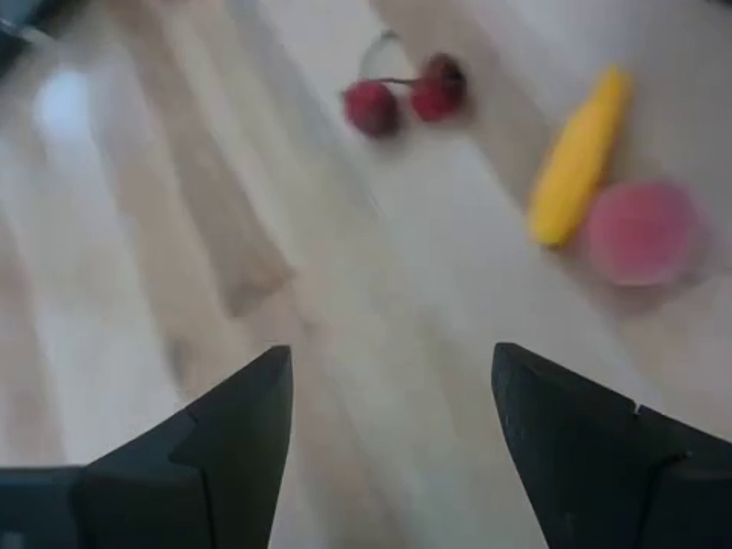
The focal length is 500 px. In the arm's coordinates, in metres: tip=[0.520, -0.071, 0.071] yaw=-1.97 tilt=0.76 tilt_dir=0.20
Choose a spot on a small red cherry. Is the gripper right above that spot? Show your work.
Small red cherry: at (438, 98)
Where the gripper would land: (477, 375)
Offset right in the image ~ -0.005 m
Offset up in the image ~ 0.102 m
Image right, in the arm's axes = (cos(yaw), sin(yaw)) = (cos(-1.97), sin(-1.97)) = (-0.389, -0.921)
Image up, in the arm's axes = (-sin(yaw), cos(yaw)) = (0.921, -0.389)
Move = offset right * image right + offset up * image up = -0.005 * (-0.389, -0.921) + 0.102 * (0.921, -0.389) = (0.096, -0.035) m
Target = tip + move = (0.520, -0.071) + (0.096, -0.035) = (0.616, -0.106) m
Length of the move = sqrt(0.096**2 + (-0.035)**2) = 0.102 m
Lined up (within 0.02 m)? 0.102 >= 0.02, so no
